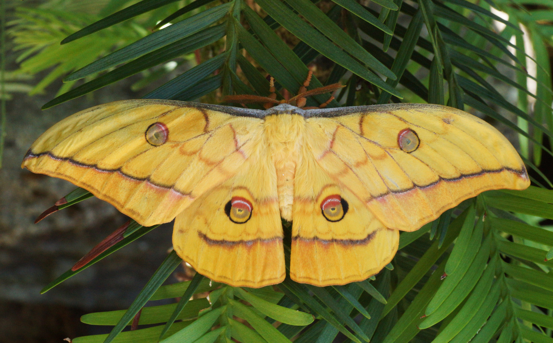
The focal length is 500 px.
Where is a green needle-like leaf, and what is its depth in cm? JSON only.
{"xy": [145, 63], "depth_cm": 13.5}
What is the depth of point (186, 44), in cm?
13.8
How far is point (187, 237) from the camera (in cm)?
13.4
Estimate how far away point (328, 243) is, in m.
0.14
